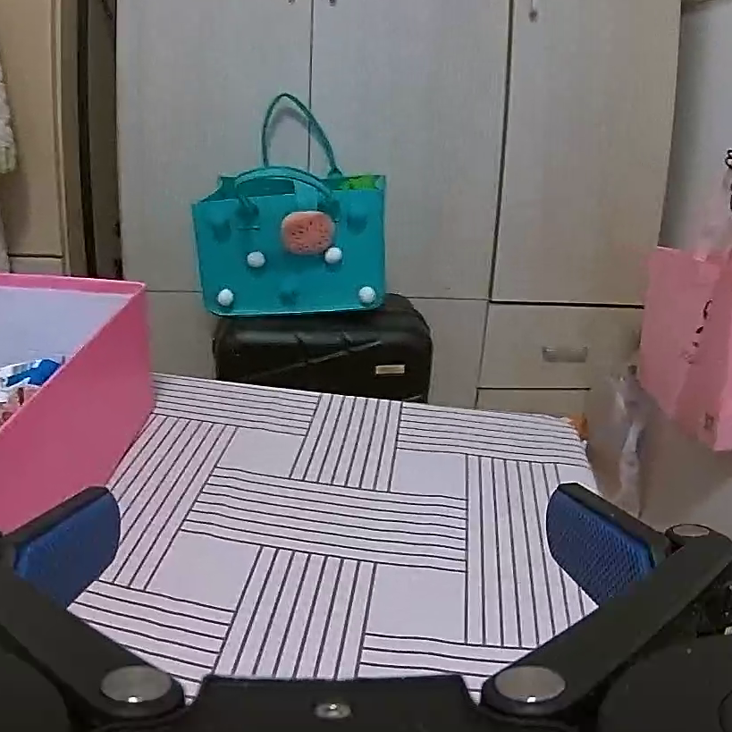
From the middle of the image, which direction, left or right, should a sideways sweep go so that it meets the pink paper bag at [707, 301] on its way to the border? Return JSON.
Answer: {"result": "right"}
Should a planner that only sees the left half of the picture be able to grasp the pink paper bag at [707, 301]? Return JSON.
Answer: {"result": "no"}
